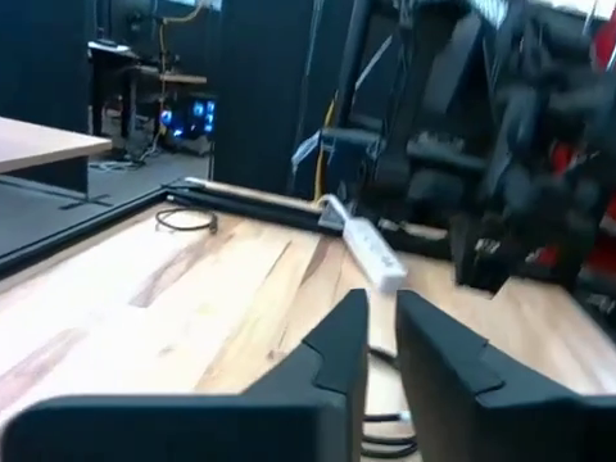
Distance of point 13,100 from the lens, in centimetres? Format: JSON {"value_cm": 307.8}
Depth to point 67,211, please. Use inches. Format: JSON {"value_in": 114.7}
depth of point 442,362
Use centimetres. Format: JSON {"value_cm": 6.7}
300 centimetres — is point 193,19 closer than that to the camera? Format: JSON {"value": false}
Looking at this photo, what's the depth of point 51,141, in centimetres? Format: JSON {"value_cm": 127.3}
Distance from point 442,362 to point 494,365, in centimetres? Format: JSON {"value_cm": 0.8}
